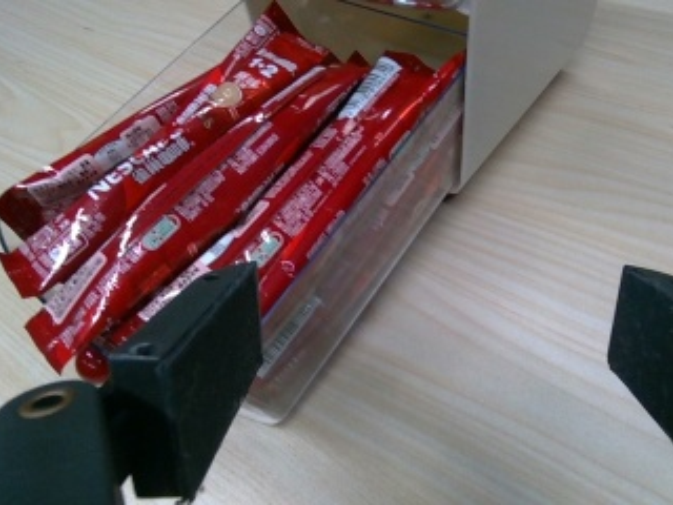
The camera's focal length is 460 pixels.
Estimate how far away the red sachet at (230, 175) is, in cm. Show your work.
Actual size ≈ 14.7 cm
Endpoints: (39, 346), (355, 65)
Size in pixels = √((355 - 39)² + (346 - 65)²) = 423 px
Distance from the camera = focal length · actual size / size in pixels = 460 · 14.7 / 423 = 16.0 cm
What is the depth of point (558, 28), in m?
0.234
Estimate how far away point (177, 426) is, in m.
0.063
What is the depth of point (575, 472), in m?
0.162
